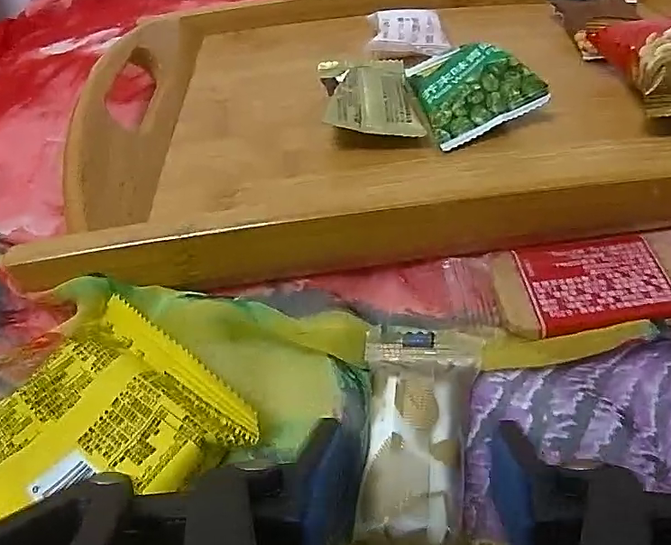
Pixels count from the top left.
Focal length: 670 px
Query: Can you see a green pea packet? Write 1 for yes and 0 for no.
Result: 1
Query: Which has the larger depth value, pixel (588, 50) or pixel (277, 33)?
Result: pixel (277, 33)
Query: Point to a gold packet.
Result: (373, 106)
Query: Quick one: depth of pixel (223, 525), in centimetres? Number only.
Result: 8.3
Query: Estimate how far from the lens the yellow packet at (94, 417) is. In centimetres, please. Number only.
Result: 17.1
